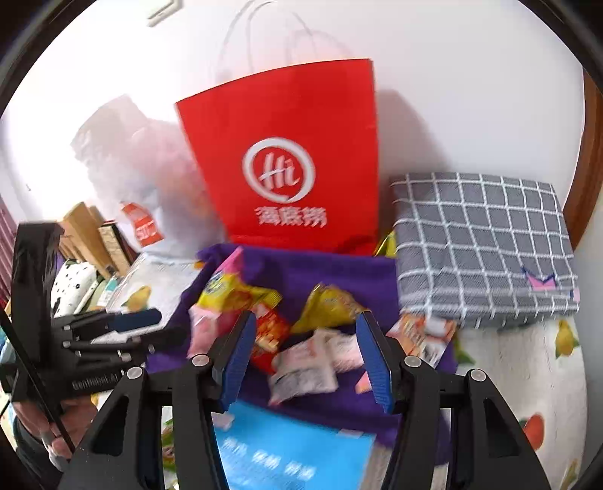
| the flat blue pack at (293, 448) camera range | 13.6 centimeters |
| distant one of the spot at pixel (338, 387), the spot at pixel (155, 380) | the spot at pixel (338, 387) |
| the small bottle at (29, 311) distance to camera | no small bottle in view |
